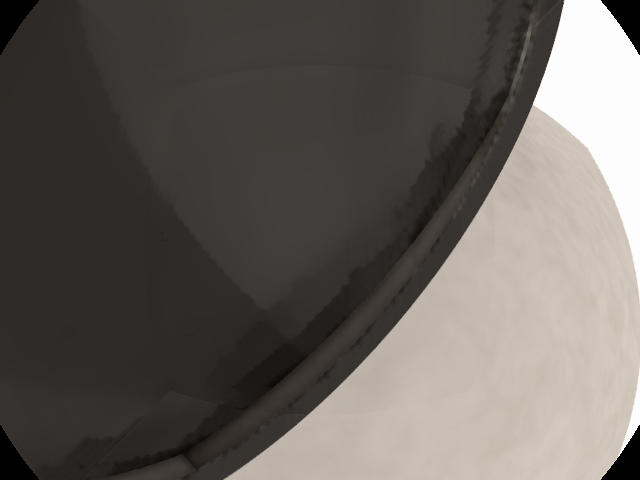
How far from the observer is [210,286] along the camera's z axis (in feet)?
0.390

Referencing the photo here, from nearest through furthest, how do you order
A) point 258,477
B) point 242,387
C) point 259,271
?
point 259,271, point 242,387, point 258,477

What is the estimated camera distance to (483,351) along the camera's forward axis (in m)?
0.633

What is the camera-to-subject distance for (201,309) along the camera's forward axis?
0.124m

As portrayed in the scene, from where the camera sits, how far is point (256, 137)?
0.084 metres

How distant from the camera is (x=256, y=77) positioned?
0.214 feet

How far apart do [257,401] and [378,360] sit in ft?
1.436

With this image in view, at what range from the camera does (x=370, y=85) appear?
11.1 cm

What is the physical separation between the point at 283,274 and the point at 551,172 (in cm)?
280.3

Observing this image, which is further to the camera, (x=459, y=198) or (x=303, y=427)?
(x=459, y=198)

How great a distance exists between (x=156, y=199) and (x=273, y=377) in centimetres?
55.8

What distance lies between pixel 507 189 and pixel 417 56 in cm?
161.0

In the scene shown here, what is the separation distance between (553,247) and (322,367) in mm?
1557

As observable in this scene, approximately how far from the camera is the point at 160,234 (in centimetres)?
7.5

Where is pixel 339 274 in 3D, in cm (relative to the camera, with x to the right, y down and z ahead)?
(2.7, 4.8, 30.9)

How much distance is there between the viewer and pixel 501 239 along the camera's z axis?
916 millimetres

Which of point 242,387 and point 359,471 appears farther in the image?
point 359,471

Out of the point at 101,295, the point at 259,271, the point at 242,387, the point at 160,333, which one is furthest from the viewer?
the point at 242,387

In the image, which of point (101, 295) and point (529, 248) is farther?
point (529, 248)

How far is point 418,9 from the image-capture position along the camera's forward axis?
0.273 feet

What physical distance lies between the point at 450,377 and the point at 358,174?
0.825 m

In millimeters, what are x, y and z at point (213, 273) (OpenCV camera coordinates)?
(-60, 19, 115)

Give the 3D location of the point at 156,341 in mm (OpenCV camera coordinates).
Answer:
(-103, 64, 104)
